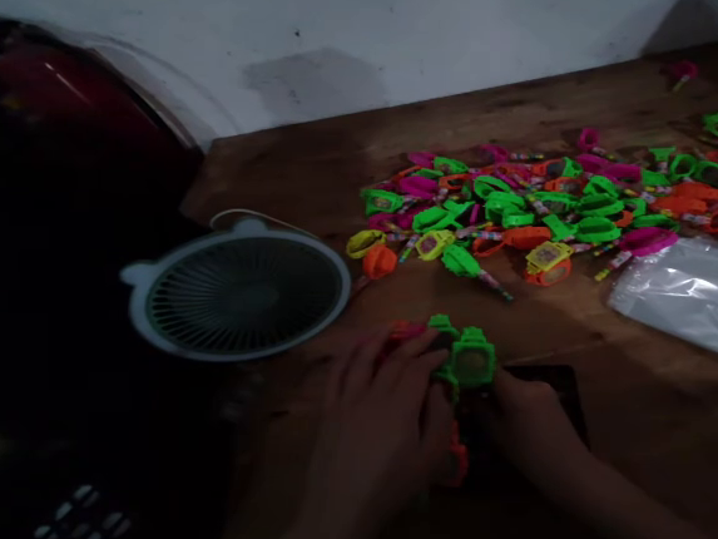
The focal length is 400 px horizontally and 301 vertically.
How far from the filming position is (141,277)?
404 mm

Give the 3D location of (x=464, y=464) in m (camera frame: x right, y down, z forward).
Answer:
(0.073, 0.172, 0.282)

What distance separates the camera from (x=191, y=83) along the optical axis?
795 mm

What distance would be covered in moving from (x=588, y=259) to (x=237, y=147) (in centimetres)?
78.5

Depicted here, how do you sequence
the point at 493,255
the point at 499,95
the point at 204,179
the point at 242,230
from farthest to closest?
the point at 204,179, the point at 499,95, the point at 493,255, the point at 242,230

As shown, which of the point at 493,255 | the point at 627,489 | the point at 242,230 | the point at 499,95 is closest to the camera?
the point at 627,489

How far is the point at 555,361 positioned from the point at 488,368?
4.36 inches

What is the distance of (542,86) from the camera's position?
27.26 inches

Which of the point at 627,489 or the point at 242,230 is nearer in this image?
the point at 627,489

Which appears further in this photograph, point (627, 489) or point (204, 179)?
point (204, 179)

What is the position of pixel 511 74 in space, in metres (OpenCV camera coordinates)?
(0.310, -0.538, 0.714)

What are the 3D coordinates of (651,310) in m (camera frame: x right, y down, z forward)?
(0.295, 0.060, 0.355)

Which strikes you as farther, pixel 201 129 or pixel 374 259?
pixel 201 129

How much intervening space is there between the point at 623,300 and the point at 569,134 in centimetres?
40.0

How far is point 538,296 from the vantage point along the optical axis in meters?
0.421

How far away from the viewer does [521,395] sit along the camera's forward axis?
29.6 cm

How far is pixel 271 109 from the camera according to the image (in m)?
0.838

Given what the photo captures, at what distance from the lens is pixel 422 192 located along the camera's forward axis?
1.824 ft

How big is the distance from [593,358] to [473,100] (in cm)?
69.6

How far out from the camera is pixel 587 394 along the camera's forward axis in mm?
342

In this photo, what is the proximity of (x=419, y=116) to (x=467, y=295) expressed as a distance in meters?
0.547

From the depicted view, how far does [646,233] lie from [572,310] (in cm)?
14.9

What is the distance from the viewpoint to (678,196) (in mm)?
386
